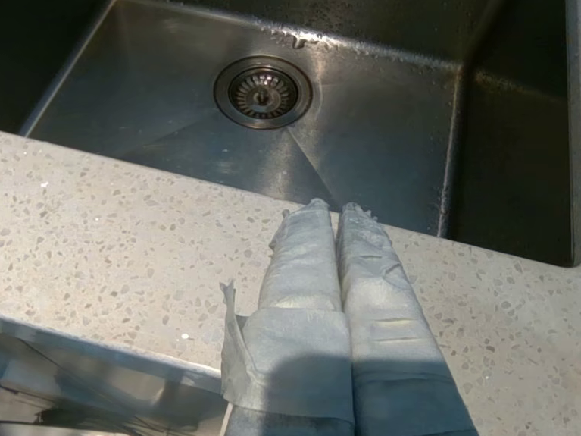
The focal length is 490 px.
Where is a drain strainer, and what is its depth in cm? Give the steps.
Position in the image: (263, 89)
Edge pixels: (214, 92), (310, 92)
Span in pixels = 310 - 214 = 96 px
True span ~ 11.6 cm
Distance from the camera = focal length * true span / span in pixels = 490 * 11.6 / 96 = 59.2 cm
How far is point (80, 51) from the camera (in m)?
0.607
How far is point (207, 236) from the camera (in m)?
0.252
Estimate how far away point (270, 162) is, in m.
0.539
